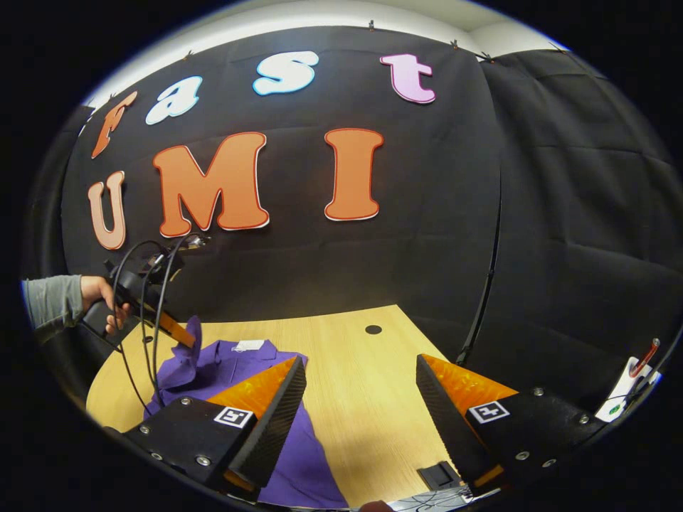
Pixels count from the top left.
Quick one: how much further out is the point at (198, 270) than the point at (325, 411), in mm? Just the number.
252

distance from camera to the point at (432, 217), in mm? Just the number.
732

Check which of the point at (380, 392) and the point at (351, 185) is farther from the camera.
point at (351, 185)

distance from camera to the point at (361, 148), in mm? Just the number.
592

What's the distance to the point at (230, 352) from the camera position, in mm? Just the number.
566

